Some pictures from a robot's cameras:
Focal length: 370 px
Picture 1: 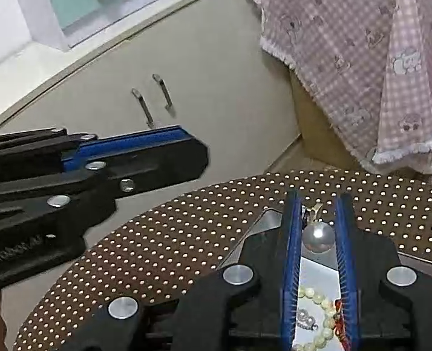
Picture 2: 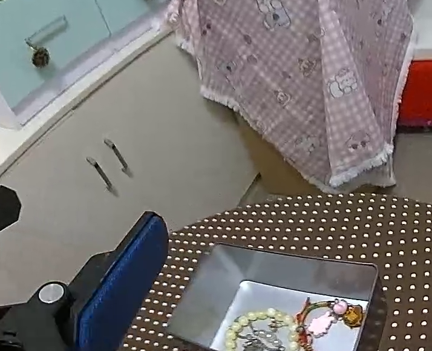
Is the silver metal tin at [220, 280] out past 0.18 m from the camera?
Yes
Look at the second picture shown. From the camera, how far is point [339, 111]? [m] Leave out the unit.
0.893
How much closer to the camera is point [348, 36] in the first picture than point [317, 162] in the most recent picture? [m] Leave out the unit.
0.226
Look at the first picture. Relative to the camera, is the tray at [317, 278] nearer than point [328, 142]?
Yes
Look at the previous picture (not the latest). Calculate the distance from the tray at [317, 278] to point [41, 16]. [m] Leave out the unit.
0.940
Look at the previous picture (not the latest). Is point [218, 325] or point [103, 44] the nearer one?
point [218, 325]
